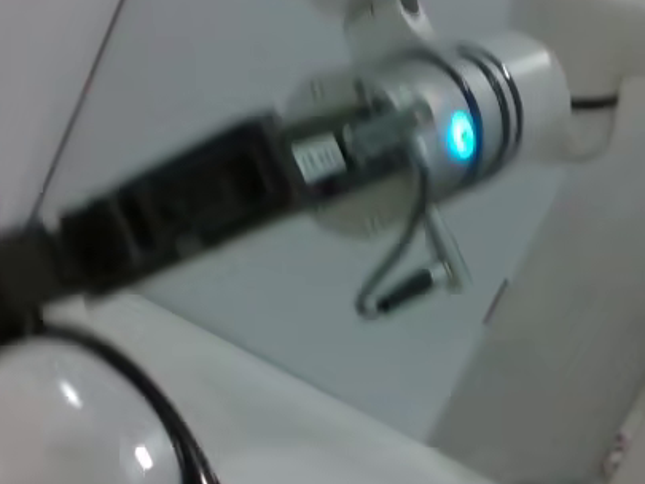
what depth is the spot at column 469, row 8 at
77.4 centimeters

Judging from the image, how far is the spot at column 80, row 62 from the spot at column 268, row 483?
41.7 centimeters

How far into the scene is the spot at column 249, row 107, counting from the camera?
81.4 centimeters

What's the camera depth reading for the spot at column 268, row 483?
57.2 centimeters

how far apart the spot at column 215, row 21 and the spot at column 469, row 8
20.9 centimeters

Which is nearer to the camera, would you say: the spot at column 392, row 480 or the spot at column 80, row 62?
the spot at column 392, row 480

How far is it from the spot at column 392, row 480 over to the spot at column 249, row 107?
33.1 centimeters

